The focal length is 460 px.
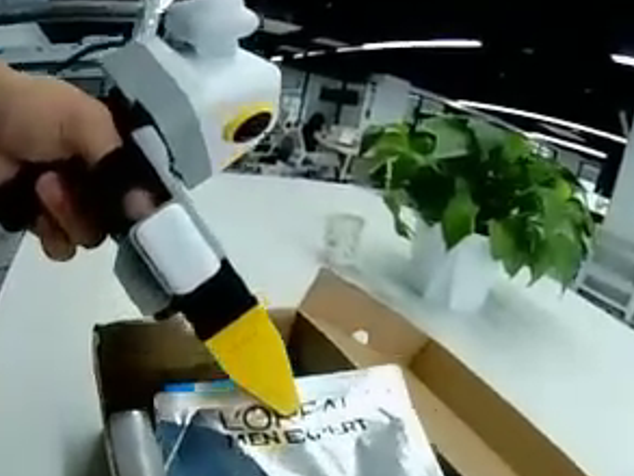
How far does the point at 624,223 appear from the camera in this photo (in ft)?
15.277

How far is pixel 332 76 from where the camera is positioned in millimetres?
6659

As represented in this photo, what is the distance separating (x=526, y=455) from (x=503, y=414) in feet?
0.137

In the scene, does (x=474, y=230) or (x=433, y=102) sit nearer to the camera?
(x=474, y=230)

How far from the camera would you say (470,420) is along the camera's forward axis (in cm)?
35.0

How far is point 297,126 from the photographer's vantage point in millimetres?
6290

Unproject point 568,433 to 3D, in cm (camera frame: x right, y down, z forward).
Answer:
(26.9, 18.9, 39.9)

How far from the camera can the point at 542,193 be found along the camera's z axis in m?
0.562

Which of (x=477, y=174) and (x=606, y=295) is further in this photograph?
(x=606, y=295)

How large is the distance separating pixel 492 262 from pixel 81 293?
1.919ft

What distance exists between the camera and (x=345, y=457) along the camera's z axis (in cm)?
16.8

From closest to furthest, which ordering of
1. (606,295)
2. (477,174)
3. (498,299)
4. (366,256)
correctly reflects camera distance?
(477,174) < (498,299) < (366,256) < (606,295)

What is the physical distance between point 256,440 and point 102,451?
0.176 metres

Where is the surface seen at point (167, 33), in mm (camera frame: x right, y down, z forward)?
(-66, -100, 191)

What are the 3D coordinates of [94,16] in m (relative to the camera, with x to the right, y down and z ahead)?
(-1.672, -1.891, 3.028)

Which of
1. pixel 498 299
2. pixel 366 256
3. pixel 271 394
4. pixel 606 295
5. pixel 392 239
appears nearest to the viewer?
pixel 271 394

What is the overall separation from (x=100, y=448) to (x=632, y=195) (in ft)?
19.183

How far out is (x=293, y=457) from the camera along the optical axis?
0.535 ft

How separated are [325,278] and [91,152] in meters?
0.221

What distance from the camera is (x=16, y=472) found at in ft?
0.751

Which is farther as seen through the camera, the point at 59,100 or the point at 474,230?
the point at 474,230

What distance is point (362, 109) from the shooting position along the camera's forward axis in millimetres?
6534

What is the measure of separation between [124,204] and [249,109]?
0.238 feet
